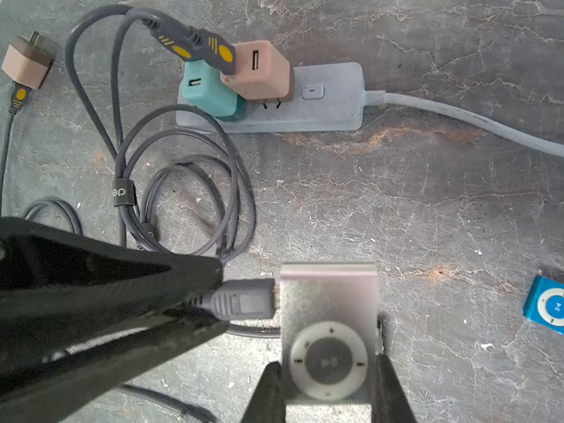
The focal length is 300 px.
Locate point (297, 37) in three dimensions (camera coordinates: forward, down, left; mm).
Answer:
(281, -151, -17)

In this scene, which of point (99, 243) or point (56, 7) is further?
point (56, 7)

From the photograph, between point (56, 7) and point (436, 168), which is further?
point (56, 7)

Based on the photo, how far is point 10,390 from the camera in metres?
0.07

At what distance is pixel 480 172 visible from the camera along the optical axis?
0.673 ft

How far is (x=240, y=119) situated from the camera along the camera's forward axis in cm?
26.2

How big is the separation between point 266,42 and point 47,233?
0.16 meters

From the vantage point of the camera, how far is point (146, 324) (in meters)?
0.09

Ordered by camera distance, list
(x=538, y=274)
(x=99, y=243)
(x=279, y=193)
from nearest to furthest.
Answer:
(x=99, y=243), (x=538, y=274), (x=279, y=193)

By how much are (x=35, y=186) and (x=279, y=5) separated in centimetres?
36.5

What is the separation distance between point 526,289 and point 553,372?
52 mm

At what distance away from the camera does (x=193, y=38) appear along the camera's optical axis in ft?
0.60

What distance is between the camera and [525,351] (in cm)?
18.2

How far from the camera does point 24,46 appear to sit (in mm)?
412

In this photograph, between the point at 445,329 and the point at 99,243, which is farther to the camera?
the point at 445,329

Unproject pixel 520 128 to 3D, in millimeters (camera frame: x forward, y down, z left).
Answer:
(197, -56, -175)

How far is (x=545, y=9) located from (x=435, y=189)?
5.71 inches

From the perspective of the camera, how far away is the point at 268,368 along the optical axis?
0.09 metres

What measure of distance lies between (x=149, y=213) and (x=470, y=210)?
302 mm

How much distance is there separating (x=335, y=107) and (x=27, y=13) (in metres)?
0.49

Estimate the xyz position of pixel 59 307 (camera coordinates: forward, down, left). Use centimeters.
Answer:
(7.6, 2.1, 5.1)

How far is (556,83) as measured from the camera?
0.19 m

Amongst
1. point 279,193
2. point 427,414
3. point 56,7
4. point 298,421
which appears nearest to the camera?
point 298,421
